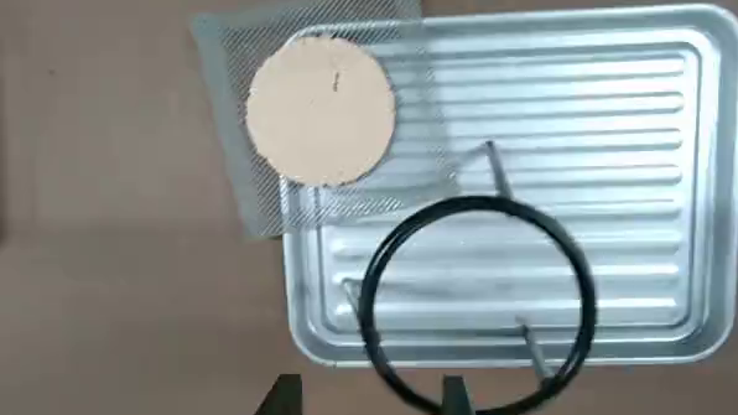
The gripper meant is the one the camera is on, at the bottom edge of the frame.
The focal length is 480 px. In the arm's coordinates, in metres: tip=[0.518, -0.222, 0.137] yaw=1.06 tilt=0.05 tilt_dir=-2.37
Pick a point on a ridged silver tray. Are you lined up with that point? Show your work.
Ridged silver tray: at (692, 186)
Spot straight below the gripper: (400, 299)
Error right in the image ≈ 0.169 m
Error up in the image ≈ 0.067 m
Image right, in the arm's axes = (cos(yaw), sin(yaw)) = (cos(1.06), sin(1.06)) = (0.489, 0.872)
Image up, in the arm's axes = (-sin(yaw), cos(yaw)) = (-0.872, 0.489)
Move = error right · image right + error up · image up = 0.169 · (0.489, 0.872) + 0.067 · (-0.872, 0.489) = (0.024, 0.180) m
Goal = tip + move = (0.518, -0.222) + (0.024, 0.180) = (0.542, -0.042) m
Distance to move = √(0.024² + 0.180²) = 0.182 m
Lined up (within 0.02 m)? 0.182 ≥ 0.02, so no
